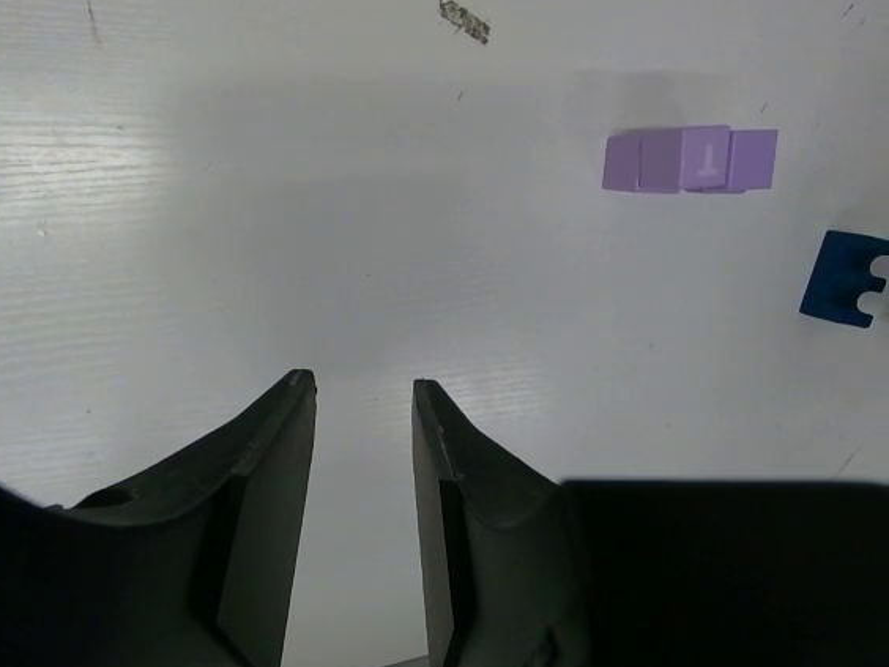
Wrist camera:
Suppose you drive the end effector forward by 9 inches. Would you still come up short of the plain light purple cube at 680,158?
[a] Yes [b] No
b
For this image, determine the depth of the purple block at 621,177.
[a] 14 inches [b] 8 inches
a
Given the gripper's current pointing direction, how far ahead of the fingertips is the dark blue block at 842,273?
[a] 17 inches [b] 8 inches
b
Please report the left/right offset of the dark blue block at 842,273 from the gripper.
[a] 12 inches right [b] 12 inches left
a
